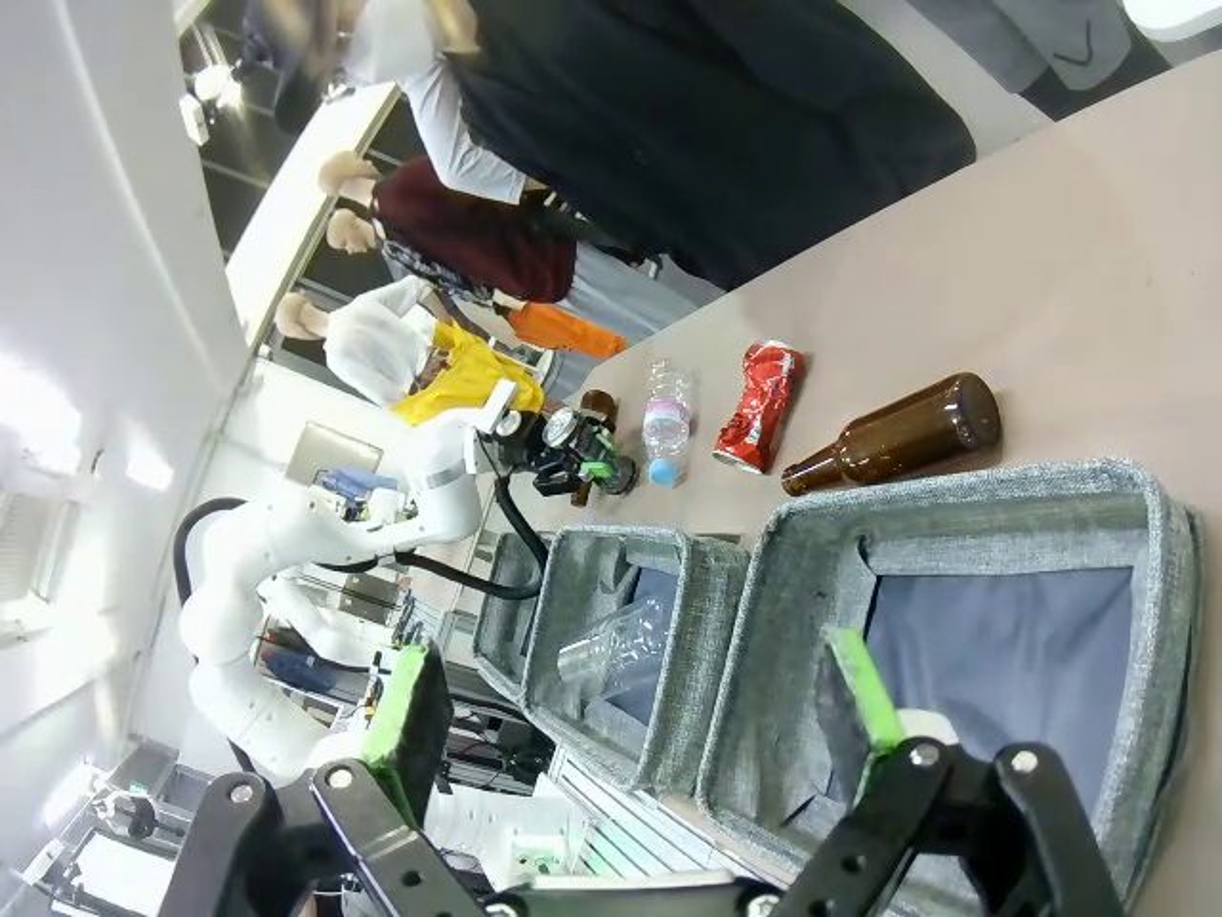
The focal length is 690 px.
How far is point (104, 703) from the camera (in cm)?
357.9
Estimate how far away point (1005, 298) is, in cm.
43.4
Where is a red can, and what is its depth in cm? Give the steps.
Location: (770, 363)
Edges: (739, 467), (780, 342)
Size in the image = sqrt((780 - 739)^2 + (467 - 342)^2) = 132 px
True size ≈ 12.7 cm
Depth = focal length * true size / size in the image = 690 * 12.7 / 132 = 66.4 cm
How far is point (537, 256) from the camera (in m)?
2.18
